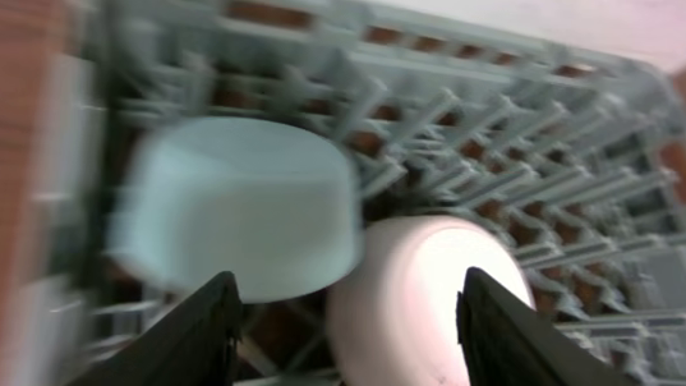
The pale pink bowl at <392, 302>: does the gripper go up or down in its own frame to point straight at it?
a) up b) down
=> b
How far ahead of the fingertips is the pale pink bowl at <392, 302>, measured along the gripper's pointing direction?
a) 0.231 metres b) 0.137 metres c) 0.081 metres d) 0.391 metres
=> c
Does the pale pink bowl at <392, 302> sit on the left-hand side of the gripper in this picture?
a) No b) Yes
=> a
